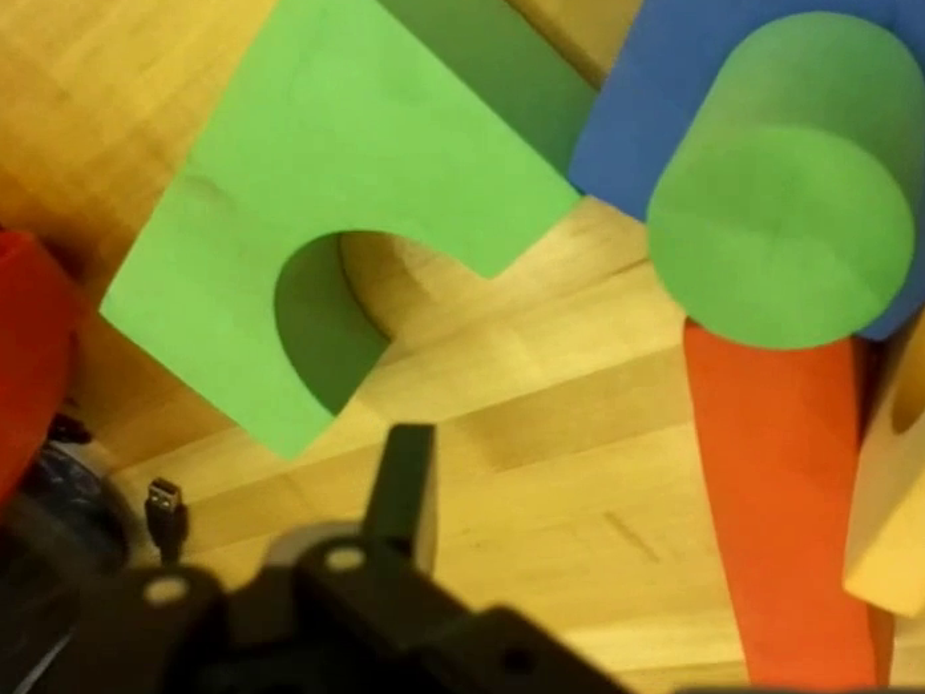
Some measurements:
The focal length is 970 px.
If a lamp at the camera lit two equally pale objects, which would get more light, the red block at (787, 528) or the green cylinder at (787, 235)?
the green cylinder
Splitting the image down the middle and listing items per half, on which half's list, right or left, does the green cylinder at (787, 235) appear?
right
